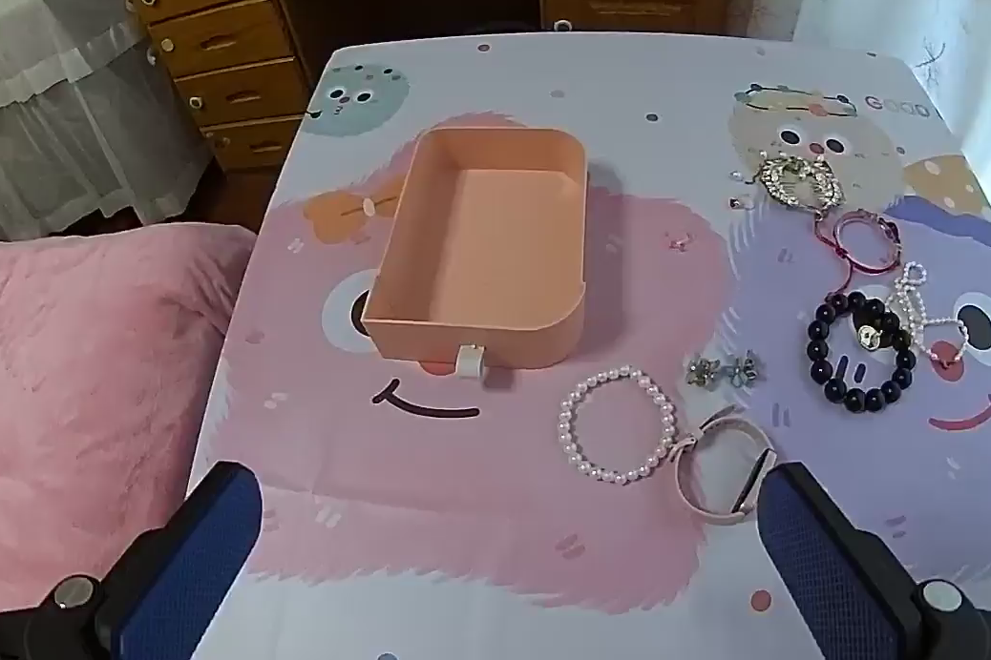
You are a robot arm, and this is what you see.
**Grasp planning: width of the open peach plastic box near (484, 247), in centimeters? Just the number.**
14.1

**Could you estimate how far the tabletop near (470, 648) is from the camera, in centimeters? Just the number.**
28.5

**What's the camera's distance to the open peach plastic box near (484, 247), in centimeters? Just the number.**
42.8

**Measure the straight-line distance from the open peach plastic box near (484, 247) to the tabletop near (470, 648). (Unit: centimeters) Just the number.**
27.2

